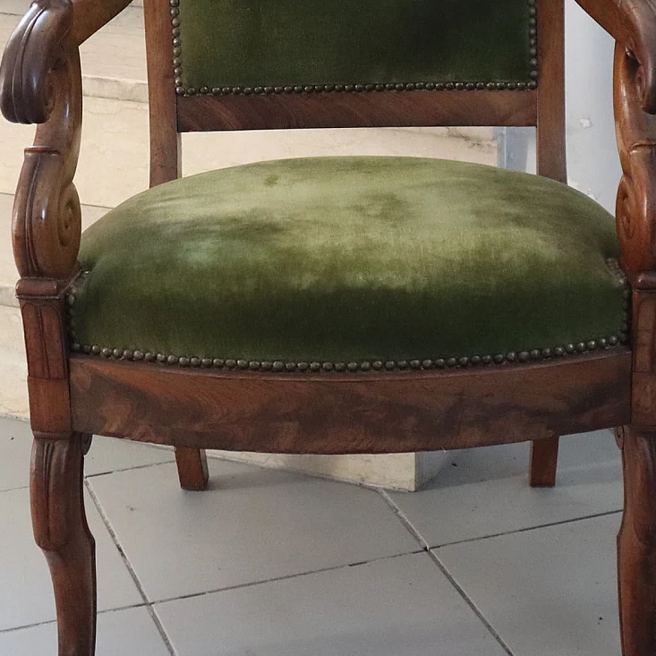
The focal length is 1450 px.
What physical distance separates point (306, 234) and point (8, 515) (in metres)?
0.73

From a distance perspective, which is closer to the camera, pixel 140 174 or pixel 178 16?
pixel 178 16

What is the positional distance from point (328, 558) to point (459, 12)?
66 cm

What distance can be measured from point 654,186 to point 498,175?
250 millimetres

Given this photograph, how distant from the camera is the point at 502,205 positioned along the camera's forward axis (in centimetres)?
135

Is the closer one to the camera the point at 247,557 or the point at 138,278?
the point at 138,278

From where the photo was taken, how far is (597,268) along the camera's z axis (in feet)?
4.18

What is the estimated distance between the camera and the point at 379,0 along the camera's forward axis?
5.06 ft

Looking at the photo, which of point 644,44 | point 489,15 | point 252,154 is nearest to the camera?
point 644,44

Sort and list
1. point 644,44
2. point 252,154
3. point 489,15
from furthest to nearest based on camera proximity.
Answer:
point 252,154
point 489,15
point 644,44

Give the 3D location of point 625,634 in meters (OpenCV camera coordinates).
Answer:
(0.30, 0.31, 1.46)

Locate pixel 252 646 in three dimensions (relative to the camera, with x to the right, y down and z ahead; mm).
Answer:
(-81, 343, 1584)

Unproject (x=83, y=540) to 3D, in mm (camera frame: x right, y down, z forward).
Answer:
(-239, 207, 1429)

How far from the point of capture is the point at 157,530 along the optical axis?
1797 millimetres

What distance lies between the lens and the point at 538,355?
1270 mm

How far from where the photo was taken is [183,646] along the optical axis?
1587 millimetres

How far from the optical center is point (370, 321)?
1.25m

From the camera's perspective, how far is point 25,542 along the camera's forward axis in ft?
5.82

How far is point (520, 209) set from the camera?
52.9 inches

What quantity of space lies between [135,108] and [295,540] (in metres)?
0.68

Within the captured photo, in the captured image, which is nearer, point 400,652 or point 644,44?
point 644,44

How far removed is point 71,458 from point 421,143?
732mm

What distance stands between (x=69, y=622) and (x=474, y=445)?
1.52 feet
